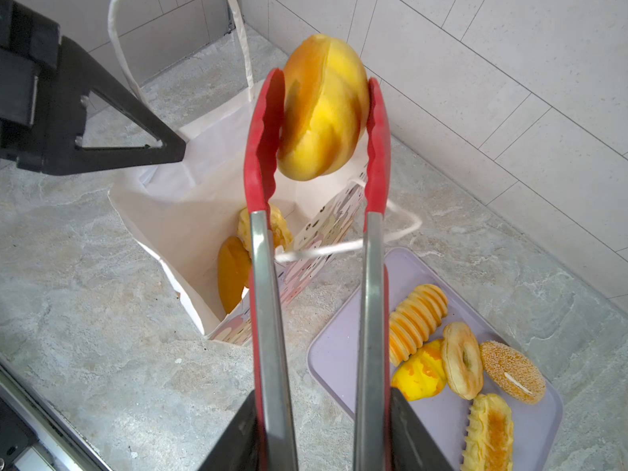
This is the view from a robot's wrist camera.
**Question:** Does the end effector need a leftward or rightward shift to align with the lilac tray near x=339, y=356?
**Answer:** Right.

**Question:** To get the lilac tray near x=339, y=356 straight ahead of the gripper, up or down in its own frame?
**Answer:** Down.

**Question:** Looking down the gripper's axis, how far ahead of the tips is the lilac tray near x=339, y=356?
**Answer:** 246 millimetres.

